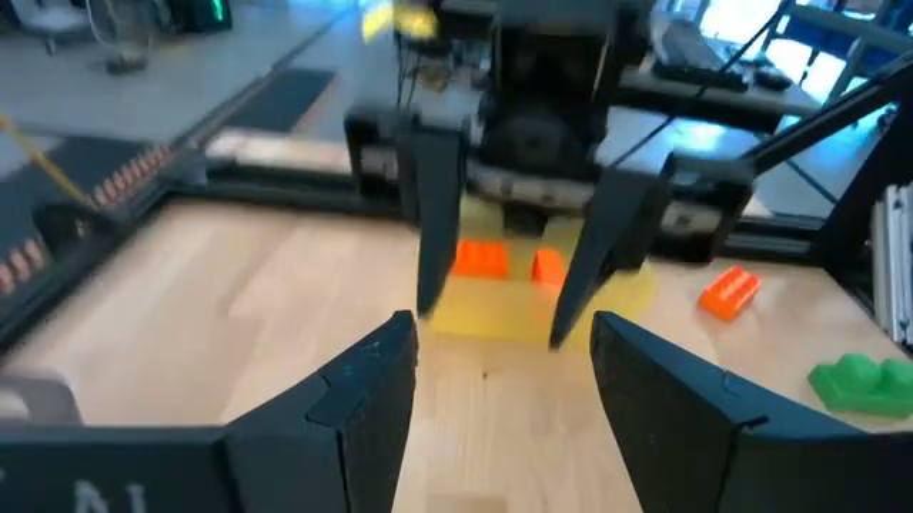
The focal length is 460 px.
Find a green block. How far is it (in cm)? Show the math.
Pixel: (858, 385)
Endpoints: (858, 411), (865, 356)
Size in the image = sqrt((865 - 858)**2 + (411 - 356)**2) = 55 px
Actual size ~ 4.3 cm
Depth = focal length * actual size / size in the image = 460 * 4.3 / 55 = 36.0 cm
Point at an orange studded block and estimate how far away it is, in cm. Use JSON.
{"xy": [480, 262], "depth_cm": 41.6}
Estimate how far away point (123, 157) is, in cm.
219.1
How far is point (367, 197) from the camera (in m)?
0.249
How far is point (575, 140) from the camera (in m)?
0.202
